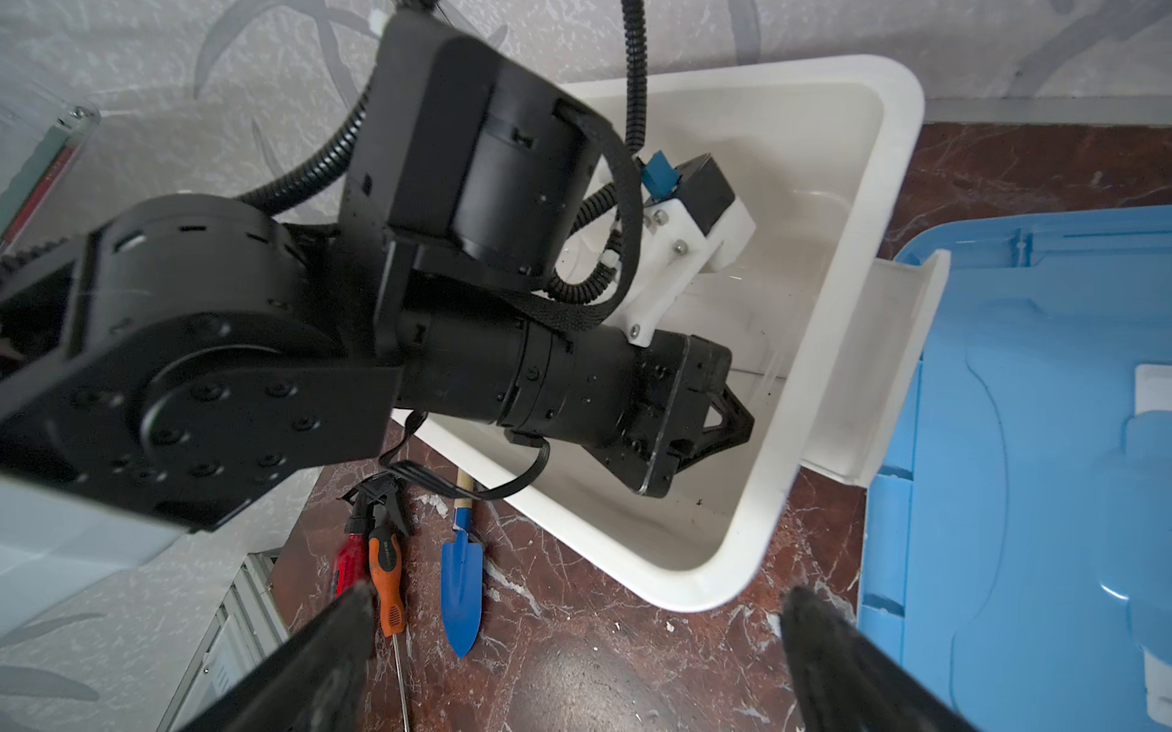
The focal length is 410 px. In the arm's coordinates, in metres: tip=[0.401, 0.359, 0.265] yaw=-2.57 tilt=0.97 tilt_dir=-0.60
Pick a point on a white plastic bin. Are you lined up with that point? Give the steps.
White plastic bin: at (901, 101)
Going straight down, the gripper lands at: (669, 583)
Gap right in the image ≈ 0.115 m
Gap up in the image ≈ 0.168 m
Image right, in the arm's axes = (cos(yaw), sin(yaw)) = (cos(-2.57), sin(-2.57)) = (-0.841, -0.541)
Image up, in the arm's axes = (-sin(yaw), cos(yaw)) = (0.541, -0.841)
Move = gap right × image right + gap up × image up = 0.115 × (-0.841, -0.541) + 0.168 × (0.541, -0.841) = (-0.006, -0.204) m
Goal = tip + move = (0.401, 0.359) + (-0.006, -0.204) = (0.395, 0.155) m
Length of the move = √((-0.006)² + (-0.204)²) = 0.204 m
Lined up (within 0.02 m)? 0.204 ≥ 0.02, so no
